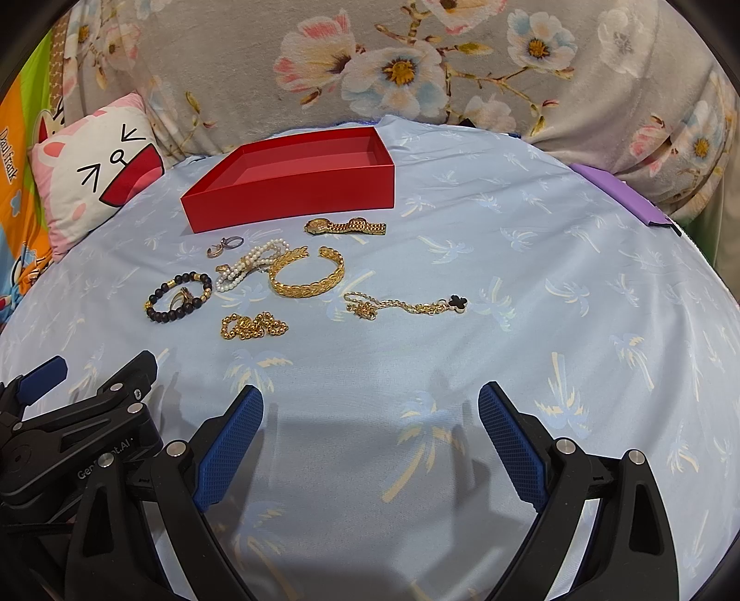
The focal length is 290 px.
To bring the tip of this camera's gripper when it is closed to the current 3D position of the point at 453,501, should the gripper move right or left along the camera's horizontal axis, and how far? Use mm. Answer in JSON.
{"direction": "right", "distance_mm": 35}

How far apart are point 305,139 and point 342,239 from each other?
0.30m

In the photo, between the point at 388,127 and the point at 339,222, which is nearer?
the point at 339,222

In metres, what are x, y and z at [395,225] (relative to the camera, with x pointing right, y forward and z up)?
(0.023, 0.269, 0.082)

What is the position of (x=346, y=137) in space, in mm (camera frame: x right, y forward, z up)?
(-44, 432, 301)

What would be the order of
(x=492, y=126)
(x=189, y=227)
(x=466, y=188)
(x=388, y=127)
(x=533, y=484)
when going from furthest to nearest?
(x=492, y=126)
(x=388, y=127)
(x=466, y=188)
(x=189, y=227)
(x=533, y=484)

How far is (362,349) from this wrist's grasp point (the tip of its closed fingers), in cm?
4.1

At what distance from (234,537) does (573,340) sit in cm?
23.1

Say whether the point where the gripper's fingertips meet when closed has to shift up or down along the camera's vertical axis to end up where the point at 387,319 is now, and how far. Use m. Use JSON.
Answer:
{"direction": "up", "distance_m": 0.031}

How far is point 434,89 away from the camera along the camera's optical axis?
0.47 m

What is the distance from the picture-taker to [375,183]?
27.3cm

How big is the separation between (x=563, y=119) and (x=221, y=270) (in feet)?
2.36

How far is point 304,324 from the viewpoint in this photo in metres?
0.18

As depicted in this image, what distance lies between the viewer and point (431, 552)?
0.09 m

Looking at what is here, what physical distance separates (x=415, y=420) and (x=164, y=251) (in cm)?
32.2

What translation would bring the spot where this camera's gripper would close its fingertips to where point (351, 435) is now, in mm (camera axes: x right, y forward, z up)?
(-11, 1, -24)

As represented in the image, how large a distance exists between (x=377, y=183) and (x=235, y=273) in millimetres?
165

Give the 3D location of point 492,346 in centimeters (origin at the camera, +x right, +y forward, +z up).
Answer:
(7.4, 16.4, -2.2)

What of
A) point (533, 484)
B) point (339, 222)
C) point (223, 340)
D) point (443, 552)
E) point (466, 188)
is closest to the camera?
point (533, 484)

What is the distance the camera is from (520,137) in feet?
1.71

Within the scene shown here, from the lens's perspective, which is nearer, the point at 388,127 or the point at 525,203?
the point at 525,203

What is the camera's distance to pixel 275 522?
0.10 m

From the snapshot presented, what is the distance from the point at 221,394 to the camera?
14.5 cm

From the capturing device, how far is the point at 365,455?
12.3cm

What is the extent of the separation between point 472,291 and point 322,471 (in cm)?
15.4

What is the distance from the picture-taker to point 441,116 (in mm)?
525

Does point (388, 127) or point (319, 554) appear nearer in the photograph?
point (319, 554)
